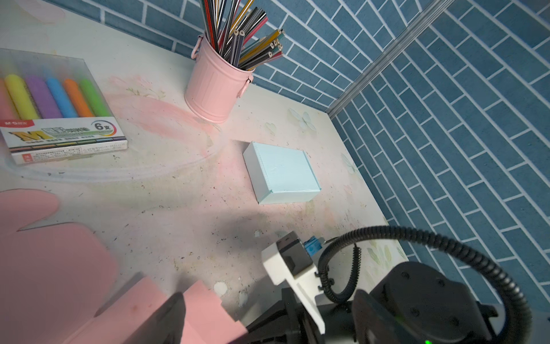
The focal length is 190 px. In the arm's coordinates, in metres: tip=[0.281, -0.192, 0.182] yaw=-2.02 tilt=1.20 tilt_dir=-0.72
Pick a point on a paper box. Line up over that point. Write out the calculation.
Paper box: at (281, 173)
Where the gripper would land: (172, 326)
Offset right in the image ≈ 0.129 m
Offset up in the image ≈ 0.233 m
Image right, in the arm's axes = (cos(yaw), sin(yaw)) = (cos(-2.02), sin(-2.02)) = (-0.434, -0.901)
Image up, in the arm's axes = (-sin(yaw), cos(yaw)) = (0.901, -0.434)
Move = offset right · image right + offset up · image up = 0.129 · (-0.434, -0.901) + 0.233 · (0.901, -0.434) = (0.154, -0.217) m
Goal = tip + move = (0.281, -0.192) + (0.154, -0.217) = (0.435, -0.409) m
Length of the move = √(0.154² + (-0.217)²) = 0.266 m
Lined up before the move (within 0.02 m)? 0.266 ≥ 0.02, so no
